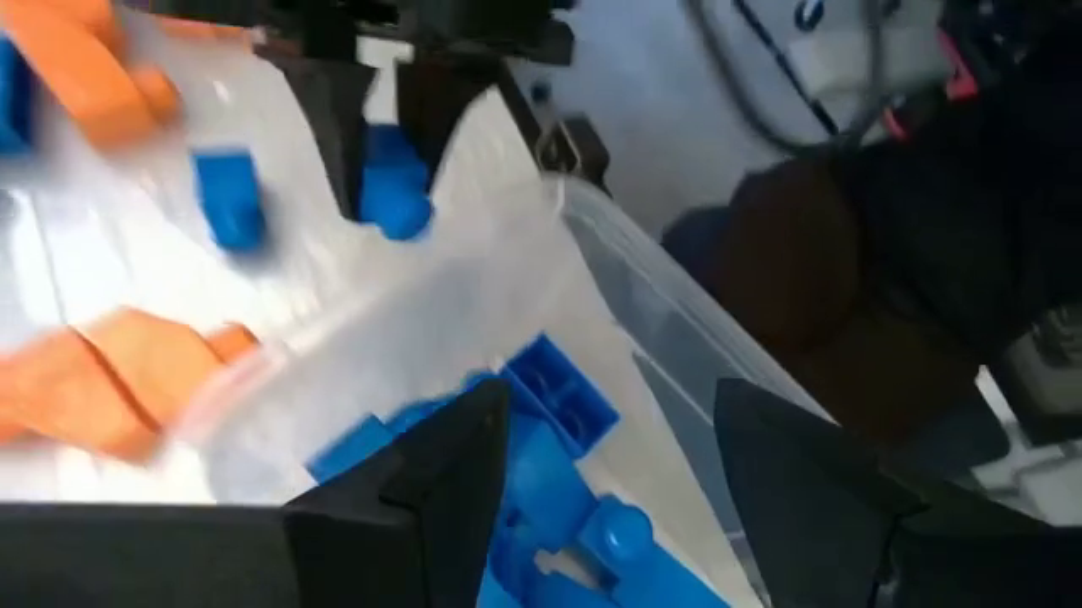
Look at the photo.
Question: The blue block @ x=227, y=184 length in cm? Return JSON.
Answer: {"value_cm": 6.1}

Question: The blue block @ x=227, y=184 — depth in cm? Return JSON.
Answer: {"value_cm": 31.8}

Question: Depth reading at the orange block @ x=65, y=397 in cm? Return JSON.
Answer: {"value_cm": 25.1}

